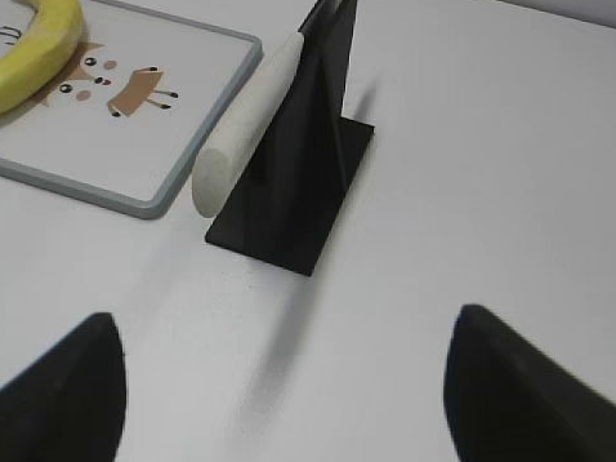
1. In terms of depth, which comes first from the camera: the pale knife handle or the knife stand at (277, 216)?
the pale knife handle
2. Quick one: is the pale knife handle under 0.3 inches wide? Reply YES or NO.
NO
